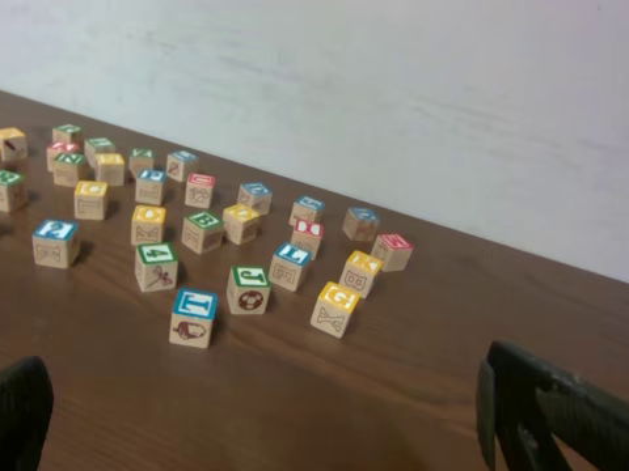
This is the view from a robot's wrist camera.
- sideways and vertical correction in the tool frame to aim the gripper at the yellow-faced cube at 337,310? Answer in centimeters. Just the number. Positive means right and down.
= [+6.5, +13.5]
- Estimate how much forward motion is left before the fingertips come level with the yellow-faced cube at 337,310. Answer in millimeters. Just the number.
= 225
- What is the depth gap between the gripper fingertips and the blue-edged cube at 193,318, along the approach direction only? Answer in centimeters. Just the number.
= 18.4
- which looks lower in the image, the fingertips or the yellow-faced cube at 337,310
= the fingertips
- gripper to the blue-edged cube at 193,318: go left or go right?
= left
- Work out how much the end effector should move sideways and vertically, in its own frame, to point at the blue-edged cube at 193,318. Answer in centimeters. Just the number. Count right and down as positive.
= [-4.8, +11.4]
